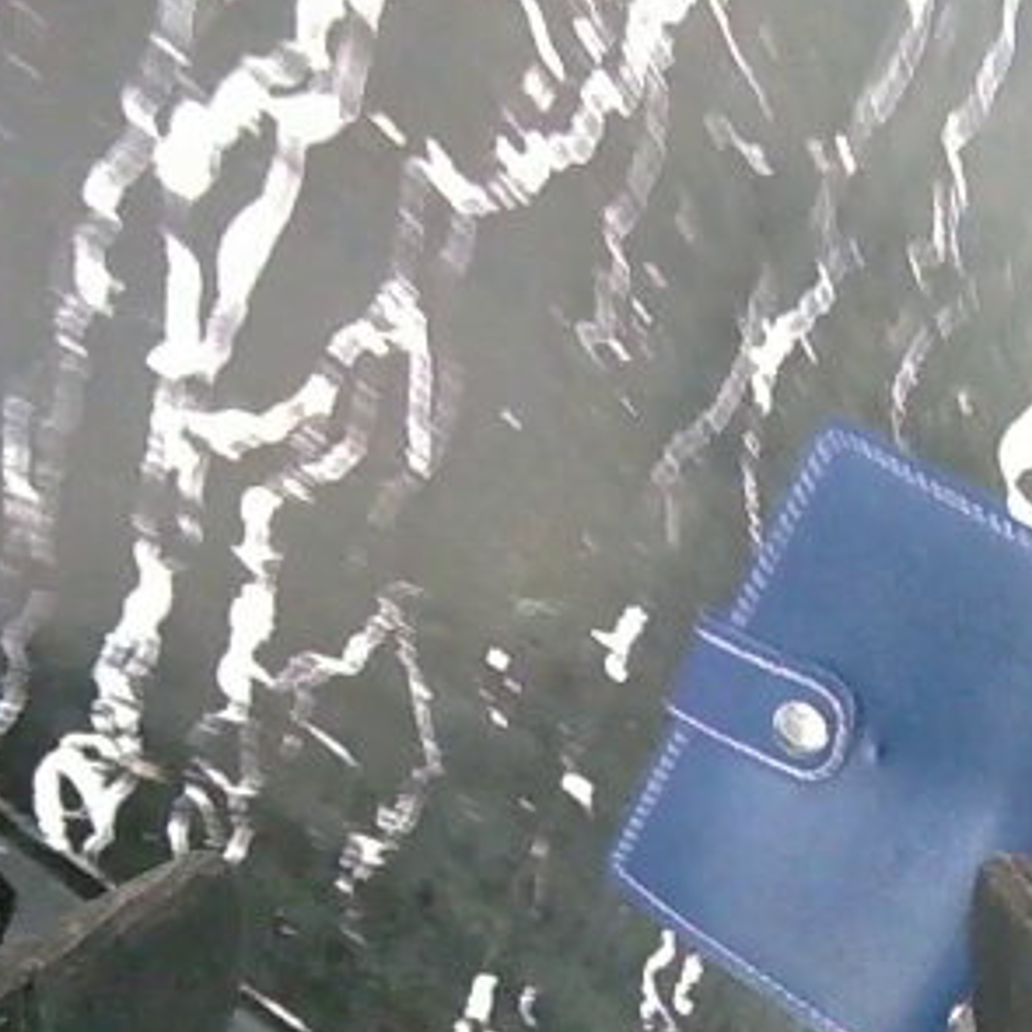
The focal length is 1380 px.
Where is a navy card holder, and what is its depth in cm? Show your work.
Pixel: (911, 690)
Endpoints: (740, 976), (1006, 512)
Size in pixels = √((1006 − 740)² + (976 − 512)²) = 535 px
Real size ≈ 10.2 cm
Depth = focal length × real size / size in pixels = 1380 × 10.2 / 535 = 26.3 cm
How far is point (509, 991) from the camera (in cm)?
31.8
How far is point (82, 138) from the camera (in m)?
0.34
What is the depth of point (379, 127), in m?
0.30
